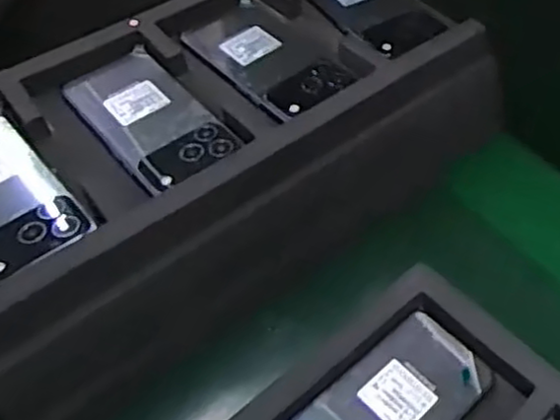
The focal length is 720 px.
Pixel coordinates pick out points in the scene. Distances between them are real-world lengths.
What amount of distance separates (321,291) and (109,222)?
199 millimetres

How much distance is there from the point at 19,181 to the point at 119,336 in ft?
0.455

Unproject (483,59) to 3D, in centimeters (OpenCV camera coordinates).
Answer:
(17.5, -12.9, 59.6)

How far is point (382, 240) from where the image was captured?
0.625 m

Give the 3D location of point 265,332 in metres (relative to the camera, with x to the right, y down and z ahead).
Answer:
(-0.010, 0.100, 0.608)

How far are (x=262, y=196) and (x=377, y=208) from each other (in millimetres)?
114

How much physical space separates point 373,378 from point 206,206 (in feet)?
0.541

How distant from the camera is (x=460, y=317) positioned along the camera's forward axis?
1.584 ft

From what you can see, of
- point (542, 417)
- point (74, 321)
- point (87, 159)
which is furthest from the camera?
point (87, 159)

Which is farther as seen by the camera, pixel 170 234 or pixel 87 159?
pixel 87 159

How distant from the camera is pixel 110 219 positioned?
0.507 meters

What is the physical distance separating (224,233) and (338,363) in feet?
0.422

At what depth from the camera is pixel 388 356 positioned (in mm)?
504

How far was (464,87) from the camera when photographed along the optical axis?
595 mm

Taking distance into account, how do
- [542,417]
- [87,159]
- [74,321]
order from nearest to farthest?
[542,417] → [74,321] → [87,159]

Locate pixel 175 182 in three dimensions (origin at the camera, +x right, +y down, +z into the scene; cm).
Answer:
(-7.4, -2.0, 54.0)

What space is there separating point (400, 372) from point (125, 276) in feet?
0.644

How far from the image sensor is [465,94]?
0.599 metres

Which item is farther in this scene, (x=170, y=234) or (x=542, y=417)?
(x=170, y=234)

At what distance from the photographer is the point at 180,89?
2.057 ft

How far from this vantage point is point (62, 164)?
22.96 inches

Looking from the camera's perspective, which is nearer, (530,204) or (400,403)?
(400,403)

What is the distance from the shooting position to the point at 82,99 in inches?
25.65
